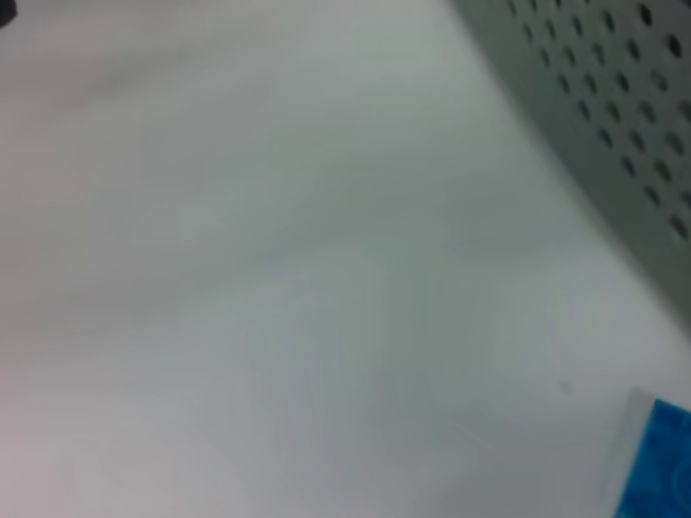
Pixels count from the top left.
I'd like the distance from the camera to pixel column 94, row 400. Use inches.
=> 9.4
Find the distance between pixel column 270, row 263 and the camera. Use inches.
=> 10.1
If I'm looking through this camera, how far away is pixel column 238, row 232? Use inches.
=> 10.4
